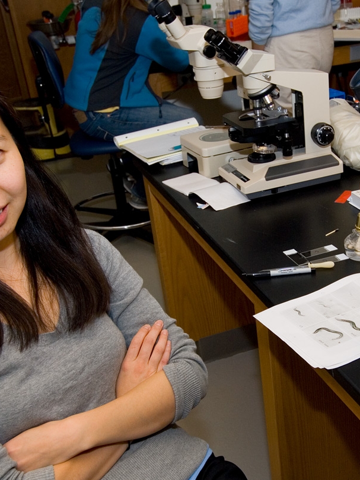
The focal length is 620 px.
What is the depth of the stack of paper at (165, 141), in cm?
223.2
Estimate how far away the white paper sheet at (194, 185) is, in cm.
189.9
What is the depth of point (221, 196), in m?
1.778
